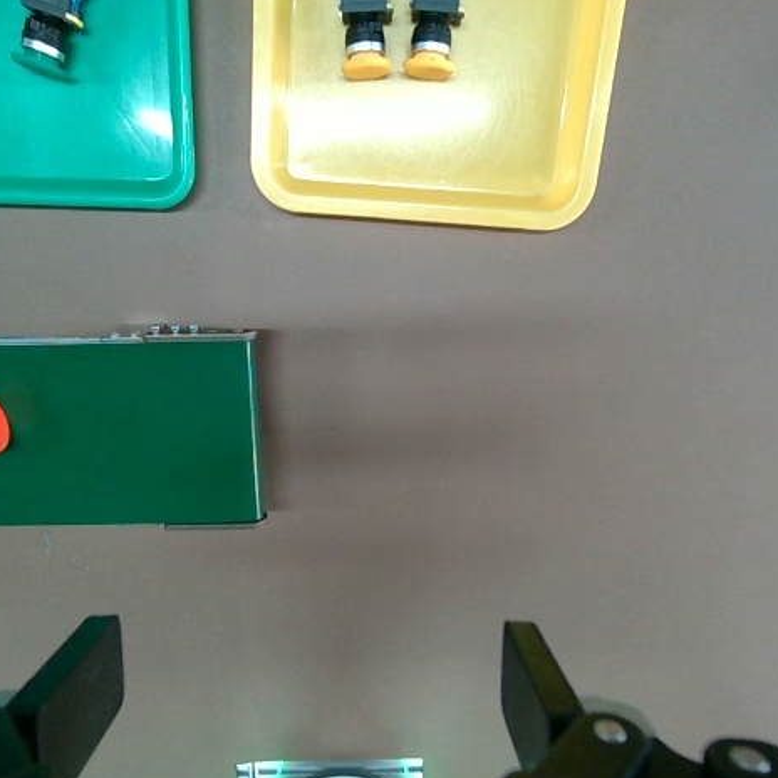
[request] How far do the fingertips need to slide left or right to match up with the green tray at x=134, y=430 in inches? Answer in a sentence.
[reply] Measured left/right from the fingertips, the green tray at x=134, y=430 sits 6.4 in to the left.
